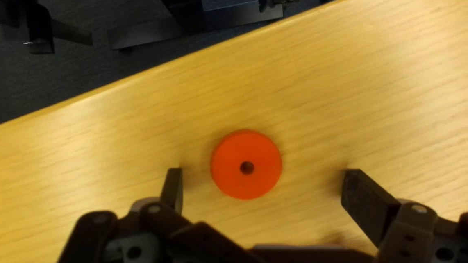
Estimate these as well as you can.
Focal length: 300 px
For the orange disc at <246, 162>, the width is 3.6 centimeters.
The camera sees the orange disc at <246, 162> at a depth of 15.6 centimeters.
